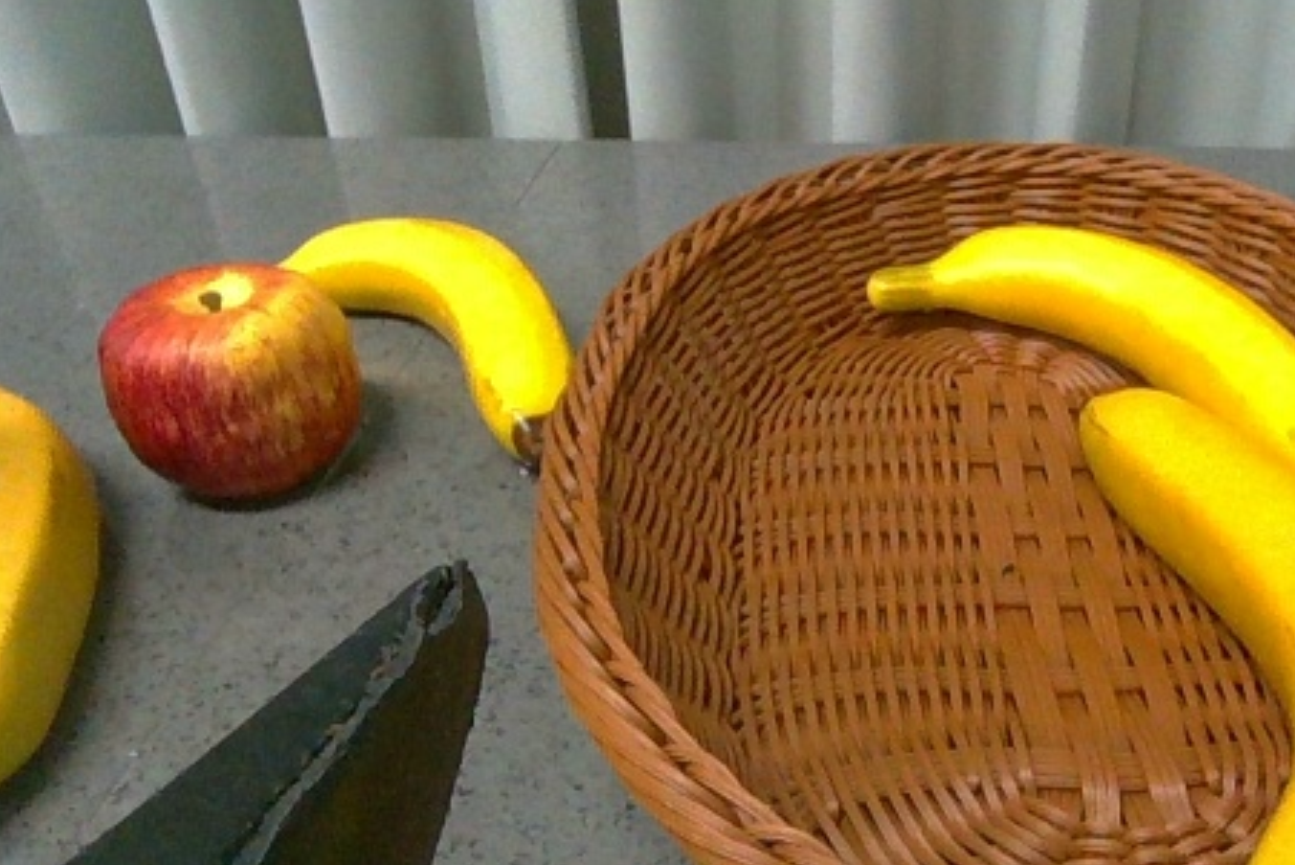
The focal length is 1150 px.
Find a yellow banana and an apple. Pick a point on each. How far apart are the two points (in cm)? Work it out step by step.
Yellow banana: pixel (1115, 294), depth ≈ 38.8 cm
Apple: pixel (228, 366), depth ≈ 33.1 cm
Offset across the image ≈ 27.3 cm
Depth offset = 38.8 − 33.1 = 5.7 cm
Distance = √(offset across the image² + depth offset²) = √(27.3² + 5.7²) = 27.9 cm
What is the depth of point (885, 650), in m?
0.293
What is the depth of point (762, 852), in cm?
17.7
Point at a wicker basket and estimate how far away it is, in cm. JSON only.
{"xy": [859, 633], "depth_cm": 29.7}
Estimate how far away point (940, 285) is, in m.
0.409
